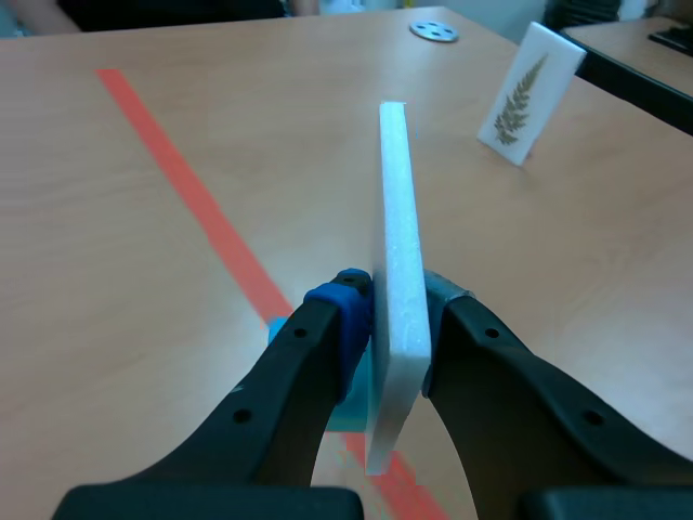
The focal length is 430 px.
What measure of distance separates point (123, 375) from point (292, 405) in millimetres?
179

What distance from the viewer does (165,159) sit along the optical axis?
32.7 centimetres

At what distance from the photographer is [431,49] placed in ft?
1.811

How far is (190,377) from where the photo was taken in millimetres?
219

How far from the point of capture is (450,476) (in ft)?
0.682

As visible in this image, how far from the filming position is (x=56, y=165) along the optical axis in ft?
0.999

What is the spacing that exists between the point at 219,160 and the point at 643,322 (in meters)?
0.335

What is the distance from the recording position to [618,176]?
42.0cm

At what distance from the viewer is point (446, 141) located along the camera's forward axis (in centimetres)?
40.9

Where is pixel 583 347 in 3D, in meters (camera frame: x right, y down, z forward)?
(0.150, 0.051, 0.273)

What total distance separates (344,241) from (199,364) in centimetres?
12.8

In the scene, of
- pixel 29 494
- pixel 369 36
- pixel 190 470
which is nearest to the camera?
pixel 190 470

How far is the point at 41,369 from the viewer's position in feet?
0.688

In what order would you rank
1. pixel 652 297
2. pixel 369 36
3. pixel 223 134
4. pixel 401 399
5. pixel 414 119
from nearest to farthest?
pixel 401 399, pixel 652 297, pixel 223 134, pixel 414 119, pixel 369 36

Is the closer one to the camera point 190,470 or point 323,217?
point 190,470

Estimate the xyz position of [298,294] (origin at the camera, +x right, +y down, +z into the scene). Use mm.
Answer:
(-32, 16, 265)

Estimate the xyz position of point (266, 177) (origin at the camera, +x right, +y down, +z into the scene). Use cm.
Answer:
(-6.5, -7.1, 33.3)

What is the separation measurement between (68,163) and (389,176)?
0.987ft

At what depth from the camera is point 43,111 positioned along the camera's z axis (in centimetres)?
34.3

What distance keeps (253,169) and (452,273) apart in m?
0.172

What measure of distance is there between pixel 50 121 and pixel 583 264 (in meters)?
0.432

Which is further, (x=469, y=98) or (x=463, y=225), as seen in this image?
(x=469, y=98)

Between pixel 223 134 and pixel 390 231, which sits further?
pixel 223 134
